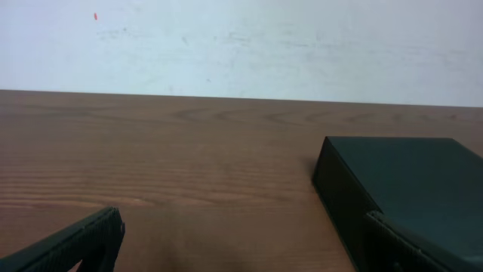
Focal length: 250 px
Input: depth of the container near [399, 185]
(in cm) Just the number.
Output: 25.5
Input: In order to align with the container, should the arm translate left or right?
Output: right
